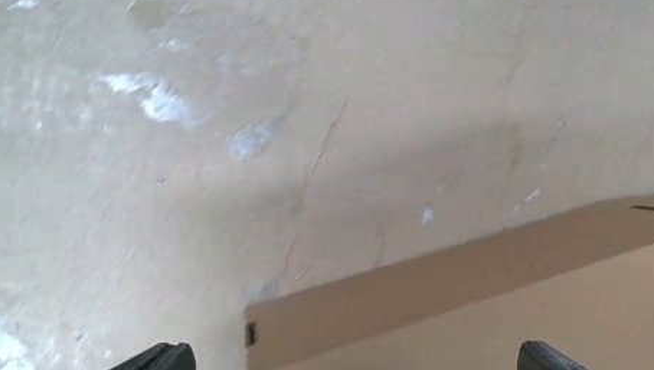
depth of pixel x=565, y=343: 0.20 metres
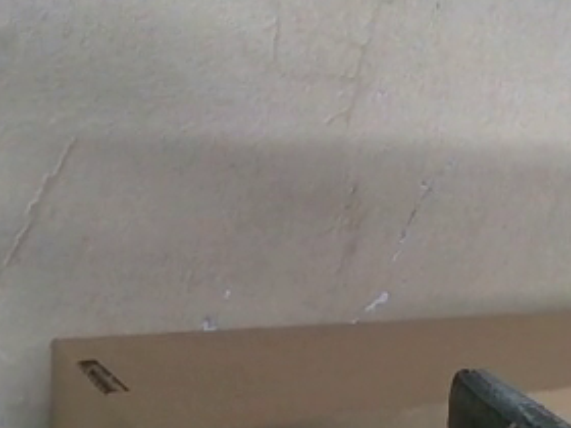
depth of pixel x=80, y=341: 0.22 metres
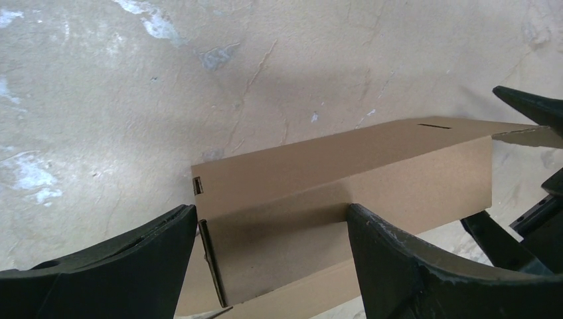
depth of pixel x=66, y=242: 0.19 metres
